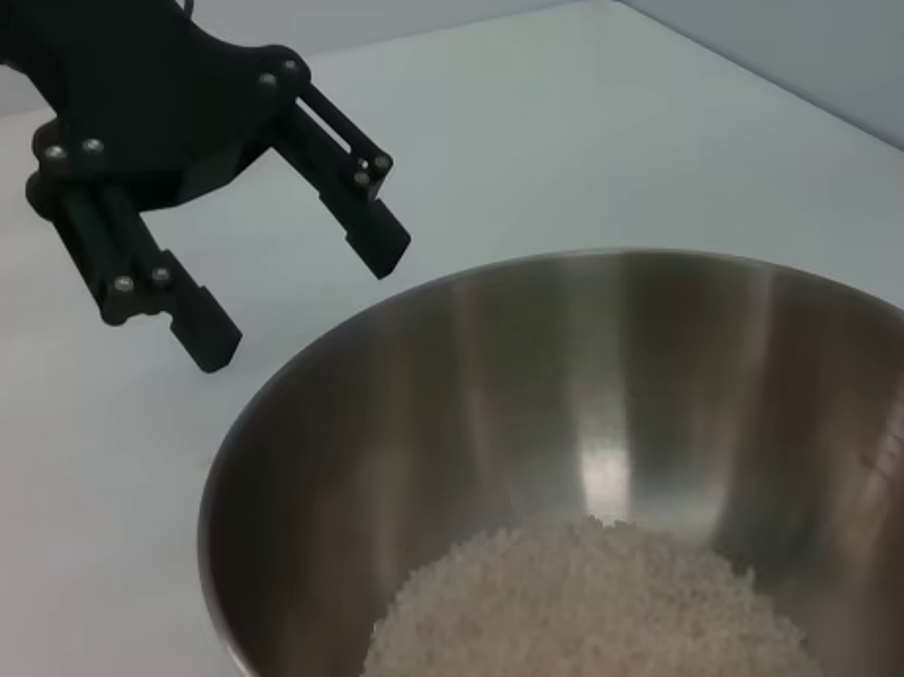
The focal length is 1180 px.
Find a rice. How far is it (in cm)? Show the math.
Location: (582, 627)
Edge pixels: (378, 626), (791, 626)
Apparent size = 791 − 378 = 413 px
True size ≈ 12.6 cm
Depth = focal length × true size / apparent size = 1180 × 12.6 / 413 = 36.0 cm
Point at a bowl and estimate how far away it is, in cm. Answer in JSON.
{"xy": [752, 409], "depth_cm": 39.4}
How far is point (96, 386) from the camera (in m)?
0.52
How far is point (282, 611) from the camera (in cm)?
32.2
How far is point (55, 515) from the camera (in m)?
0.44
